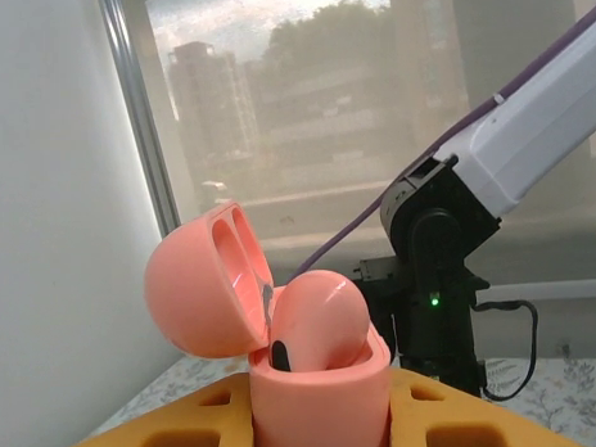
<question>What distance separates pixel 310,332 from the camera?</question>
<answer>about 7.4 centimeters</answer>
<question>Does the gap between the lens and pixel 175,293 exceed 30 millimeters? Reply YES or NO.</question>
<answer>YES</answer>
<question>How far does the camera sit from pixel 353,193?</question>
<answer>about 86.3 centimeters</answer>
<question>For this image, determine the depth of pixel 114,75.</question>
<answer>about 92.6 centimeters</answer>
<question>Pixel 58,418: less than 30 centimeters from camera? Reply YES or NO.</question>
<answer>NO</answer>
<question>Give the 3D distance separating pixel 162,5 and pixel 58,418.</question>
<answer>about 70.6 centimeters</answer>
